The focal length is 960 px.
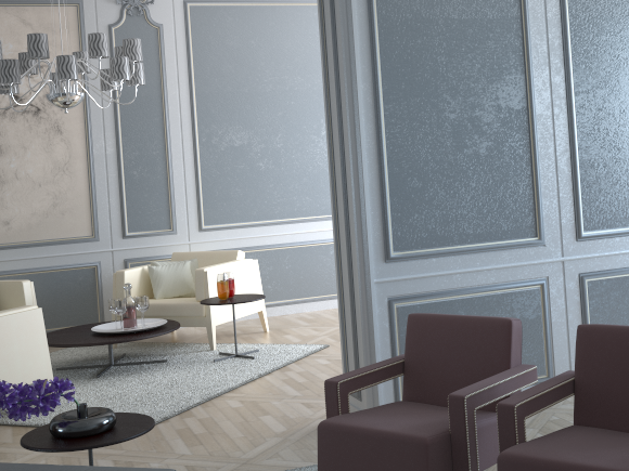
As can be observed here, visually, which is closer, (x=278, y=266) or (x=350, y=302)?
(x=350, y=302)

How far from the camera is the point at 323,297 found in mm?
8054

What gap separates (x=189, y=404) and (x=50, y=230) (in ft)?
9.19

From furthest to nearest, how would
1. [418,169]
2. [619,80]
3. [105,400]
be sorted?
[105,400] > [619,80] > [418,169]

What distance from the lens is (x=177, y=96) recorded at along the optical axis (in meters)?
7.63

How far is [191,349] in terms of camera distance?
6699 millimetres

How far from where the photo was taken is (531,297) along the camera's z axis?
4.53 m

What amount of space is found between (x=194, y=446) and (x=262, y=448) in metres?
0.33

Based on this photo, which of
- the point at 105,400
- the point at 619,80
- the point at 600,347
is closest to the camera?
the point at 600,347

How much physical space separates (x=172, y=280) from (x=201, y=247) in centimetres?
73

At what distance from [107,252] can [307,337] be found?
1.77 meters

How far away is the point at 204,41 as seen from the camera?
25.2 feet

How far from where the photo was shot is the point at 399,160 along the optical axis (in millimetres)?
4302

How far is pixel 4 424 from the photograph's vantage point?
16.6 ft

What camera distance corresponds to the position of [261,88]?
25.7ft

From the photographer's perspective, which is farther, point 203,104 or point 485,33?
point 203,104

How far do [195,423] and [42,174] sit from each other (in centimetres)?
329

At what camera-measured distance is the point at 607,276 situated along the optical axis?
4650 millimetres

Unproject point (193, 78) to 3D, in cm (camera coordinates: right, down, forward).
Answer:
(-96, -125, 765)

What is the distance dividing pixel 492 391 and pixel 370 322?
4.28ft

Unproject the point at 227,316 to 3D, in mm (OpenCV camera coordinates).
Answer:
(-595, 554, 6752)

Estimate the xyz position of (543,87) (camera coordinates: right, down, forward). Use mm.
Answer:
(1099, -710, 4509)
